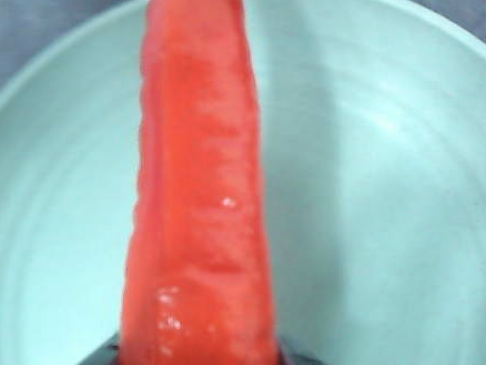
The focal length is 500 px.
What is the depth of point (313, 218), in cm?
16.1
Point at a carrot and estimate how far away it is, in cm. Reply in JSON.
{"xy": [198, 262], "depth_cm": 10.1}
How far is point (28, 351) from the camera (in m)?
0.175
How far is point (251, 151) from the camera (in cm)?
11.1
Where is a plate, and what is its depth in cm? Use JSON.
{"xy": [392, 205], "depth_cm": 15.6}
